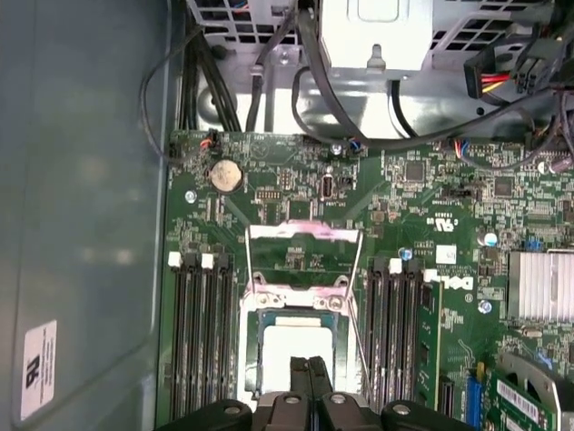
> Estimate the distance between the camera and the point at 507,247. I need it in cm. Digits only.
23.1
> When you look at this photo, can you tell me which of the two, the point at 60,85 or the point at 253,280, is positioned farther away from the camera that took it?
point at 253,280
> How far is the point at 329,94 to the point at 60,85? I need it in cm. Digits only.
11.3
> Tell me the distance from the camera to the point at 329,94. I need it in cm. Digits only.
17.5
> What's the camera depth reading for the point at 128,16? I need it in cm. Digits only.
18.2
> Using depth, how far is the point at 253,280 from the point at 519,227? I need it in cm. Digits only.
17.7
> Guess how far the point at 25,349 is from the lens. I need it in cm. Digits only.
12.0
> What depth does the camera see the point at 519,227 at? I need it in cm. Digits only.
23.2
